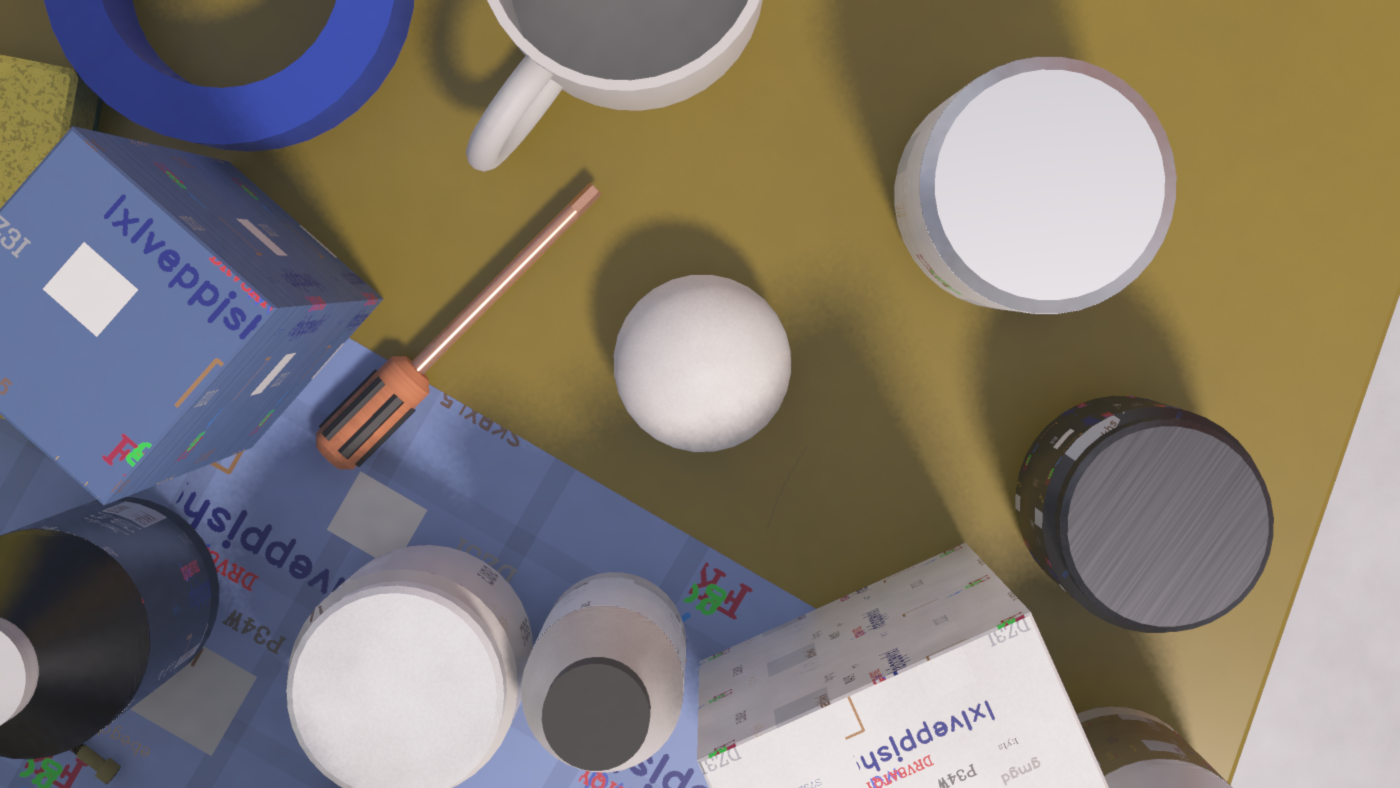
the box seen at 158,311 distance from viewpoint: 0.64 metres.
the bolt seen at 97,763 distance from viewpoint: 0.85 metres.
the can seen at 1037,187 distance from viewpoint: 0.74 metres.
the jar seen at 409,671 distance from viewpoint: 0.76 metres.
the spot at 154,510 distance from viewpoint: 0.84 metres.
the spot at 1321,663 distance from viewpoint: 1.58 metres.
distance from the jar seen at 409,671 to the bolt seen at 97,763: 0.15 metres.
